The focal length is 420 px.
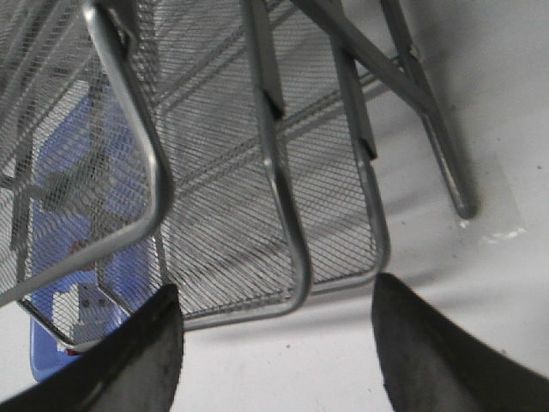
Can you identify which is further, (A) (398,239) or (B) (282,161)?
(A) (398,239)

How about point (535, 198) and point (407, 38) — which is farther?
point (407, 38)

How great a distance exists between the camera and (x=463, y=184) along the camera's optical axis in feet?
0.712

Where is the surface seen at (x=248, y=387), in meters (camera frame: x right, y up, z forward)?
(-0.017, -0.138, 0.307)

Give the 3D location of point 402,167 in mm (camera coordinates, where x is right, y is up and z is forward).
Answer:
(76, 16, 246)

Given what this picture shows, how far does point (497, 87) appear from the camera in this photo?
21.7 centimetres

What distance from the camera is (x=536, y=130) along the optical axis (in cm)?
20.2

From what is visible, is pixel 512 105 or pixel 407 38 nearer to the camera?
pixel 512 105

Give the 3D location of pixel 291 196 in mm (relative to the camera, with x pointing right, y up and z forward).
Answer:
(6, 0, 136)

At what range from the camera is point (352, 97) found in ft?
0.622

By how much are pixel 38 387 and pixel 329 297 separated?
21.6cm

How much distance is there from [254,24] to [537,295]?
170 mm

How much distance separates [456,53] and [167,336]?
8.50 inches

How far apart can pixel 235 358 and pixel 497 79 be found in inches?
9.97

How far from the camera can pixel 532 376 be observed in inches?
2.60

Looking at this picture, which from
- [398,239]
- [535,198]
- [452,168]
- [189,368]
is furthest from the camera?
[189,368]

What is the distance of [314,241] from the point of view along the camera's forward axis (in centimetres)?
28.1

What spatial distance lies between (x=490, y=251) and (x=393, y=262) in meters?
0.052

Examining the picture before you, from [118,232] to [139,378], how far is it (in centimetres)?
7.0

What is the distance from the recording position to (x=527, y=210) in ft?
0.656

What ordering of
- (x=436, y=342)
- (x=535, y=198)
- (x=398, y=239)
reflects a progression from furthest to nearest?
1. (x=398, y=239)
2. (x=535, y=198)
3. (x=436, y=342)

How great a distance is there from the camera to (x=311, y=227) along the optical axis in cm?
28.2

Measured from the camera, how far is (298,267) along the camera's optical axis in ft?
0.453
